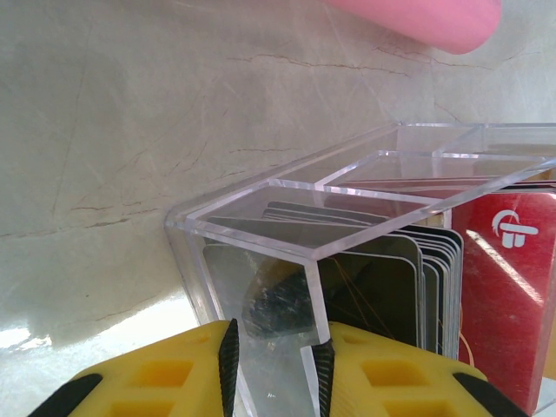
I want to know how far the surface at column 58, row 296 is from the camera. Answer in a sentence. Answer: Measured from the camera, the surface at column 58, row 296 is 3.4 inches away.
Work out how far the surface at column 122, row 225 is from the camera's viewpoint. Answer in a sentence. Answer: The z-distance from the camera to the surface at column 122, row 225 is 3.6 inches.
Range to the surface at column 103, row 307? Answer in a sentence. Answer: In this image, the depth of the surface at column 103, row 307 is roughly 3.7 inches.
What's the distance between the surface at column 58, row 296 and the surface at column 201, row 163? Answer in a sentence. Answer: The vector from the surface at column 58, row 296 to the surface at column 201, row 163 has a length of 2.0 inches.
